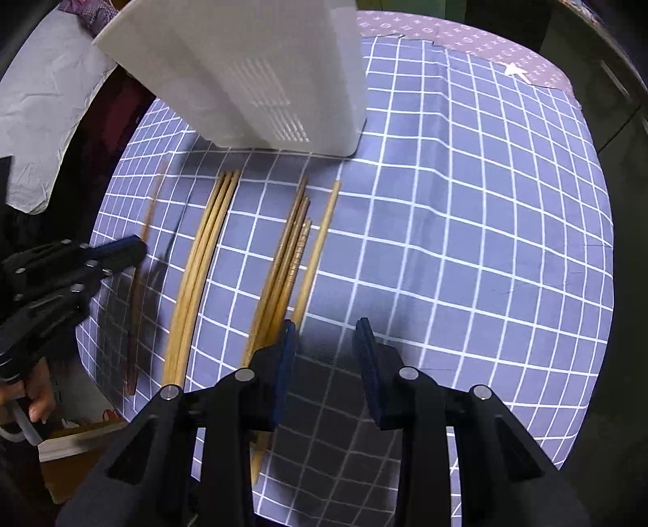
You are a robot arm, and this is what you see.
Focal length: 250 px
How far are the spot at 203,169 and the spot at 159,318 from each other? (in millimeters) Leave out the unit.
139

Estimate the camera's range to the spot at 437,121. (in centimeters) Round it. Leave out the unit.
15

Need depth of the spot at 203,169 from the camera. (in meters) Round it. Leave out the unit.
0.20

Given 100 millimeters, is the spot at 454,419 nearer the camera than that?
yes

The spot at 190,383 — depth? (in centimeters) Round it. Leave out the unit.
17

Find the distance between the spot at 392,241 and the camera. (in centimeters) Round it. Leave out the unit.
15

